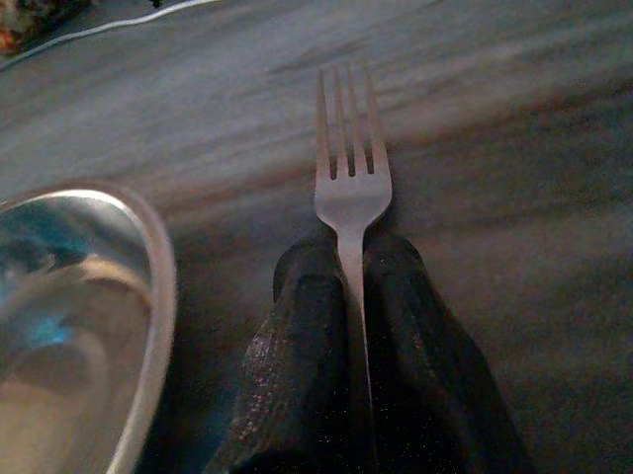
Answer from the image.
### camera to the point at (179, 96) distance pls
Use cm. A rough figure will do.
20 centimeters.

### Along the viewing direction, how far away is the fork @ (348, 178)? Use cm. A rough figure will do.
12 centimeters.

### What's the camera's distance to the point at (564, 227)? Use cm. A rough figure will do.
9 centimeters.

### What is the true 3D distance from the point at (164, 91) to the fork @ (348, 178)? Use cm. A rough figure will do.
14 centimeters.

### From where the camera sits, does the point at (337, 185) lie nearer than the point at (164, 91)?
Yes.

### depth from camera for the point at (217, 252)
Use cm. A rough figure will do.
12 centimeters.

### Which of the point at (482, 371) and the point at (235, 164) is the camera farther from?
The point at (235, 164).

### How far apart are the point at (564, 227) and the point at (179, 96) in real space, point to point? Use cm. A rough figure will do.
18 centimeters.

